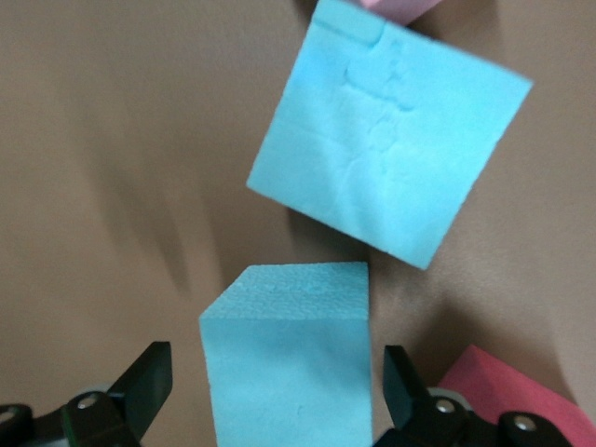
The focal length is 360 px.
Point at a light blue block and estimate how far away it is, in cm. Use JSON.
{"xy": [392, 118], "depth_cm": 10.1}
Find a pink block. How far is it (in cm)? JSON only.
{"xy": [495, 388], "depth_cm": 14.1}
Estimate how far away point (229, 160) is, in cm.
17.3
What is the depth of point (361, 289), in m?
0.141
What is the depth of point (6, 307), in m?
0.215
